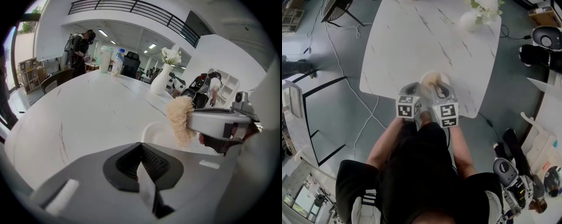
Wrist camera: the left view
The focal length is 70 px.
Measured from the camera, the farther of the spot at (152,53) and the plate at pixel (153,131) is the spot at (152,53).
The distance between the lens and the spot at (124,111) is 195mm.
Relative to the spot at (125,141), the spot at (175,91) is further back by 1953mm.
